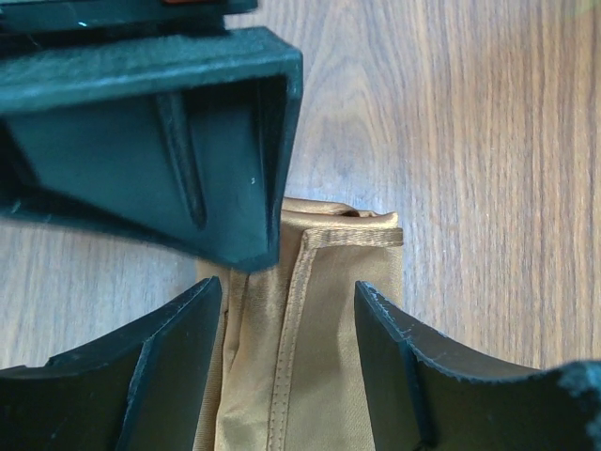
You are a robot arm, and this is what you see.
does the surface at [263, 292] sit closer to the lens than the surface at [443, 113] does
yes
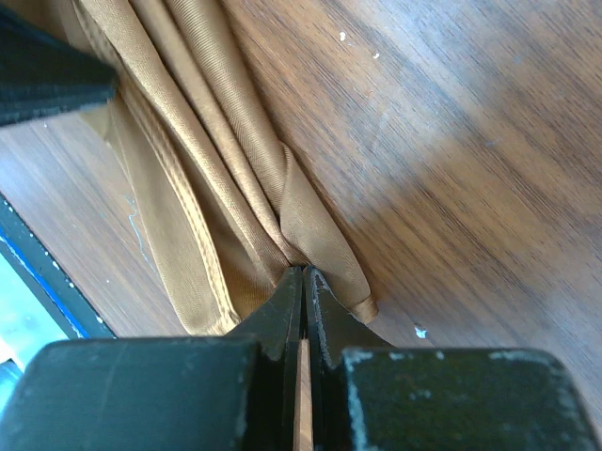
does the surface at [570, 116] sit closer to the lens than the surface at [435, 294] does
yes
